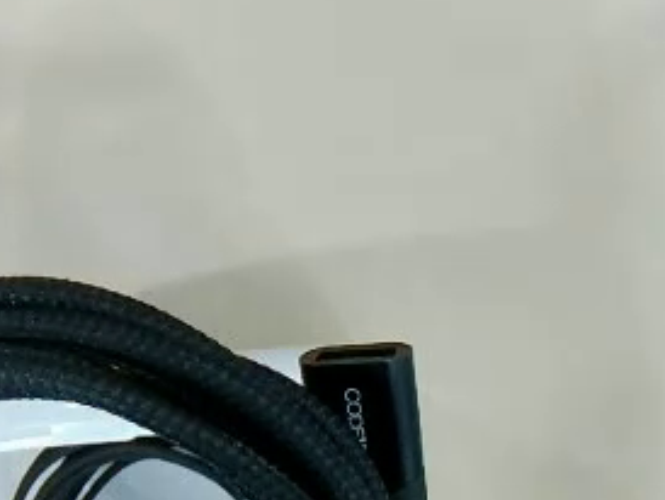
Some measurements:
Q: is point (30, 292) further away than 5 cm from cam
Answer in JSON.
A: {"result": true}
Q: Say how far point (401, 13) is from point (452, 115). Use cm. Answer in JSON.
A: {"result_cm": 4.2}
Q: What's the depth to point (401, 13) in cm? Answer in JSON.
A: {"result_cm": 31.2}
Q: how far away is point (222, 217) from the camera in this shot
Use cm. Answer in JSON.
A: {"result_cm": 34.1}
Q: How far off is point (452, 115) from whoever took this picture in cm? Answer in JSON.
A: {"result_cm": 31.6}
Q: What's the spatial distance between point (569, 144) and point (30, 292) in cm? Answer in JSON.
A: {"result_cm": 23.4}
